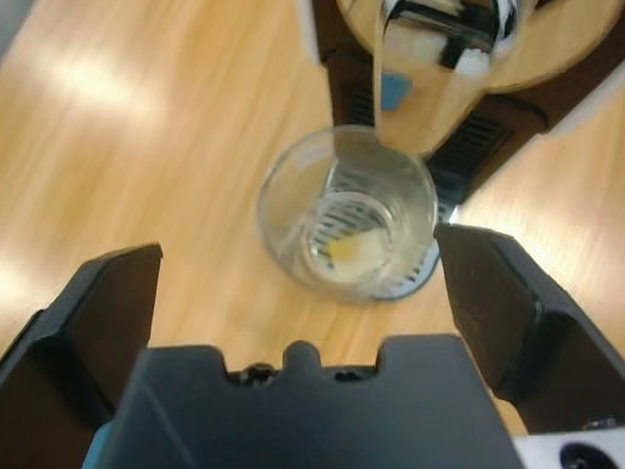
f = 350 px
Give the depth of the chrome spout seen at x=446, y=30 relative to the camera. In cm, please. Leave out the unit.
7.9
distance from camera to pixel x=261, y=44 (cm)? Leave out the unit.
28.9
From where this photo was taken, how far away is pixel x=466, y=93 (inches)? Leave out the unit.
3.6
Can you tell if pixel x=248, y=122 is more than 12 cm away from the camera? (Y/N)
Y
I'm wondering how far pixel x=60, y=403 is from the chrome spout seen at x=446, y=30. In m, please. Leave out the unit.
0.115
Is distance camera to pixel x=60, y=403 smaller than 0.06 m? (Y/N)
N
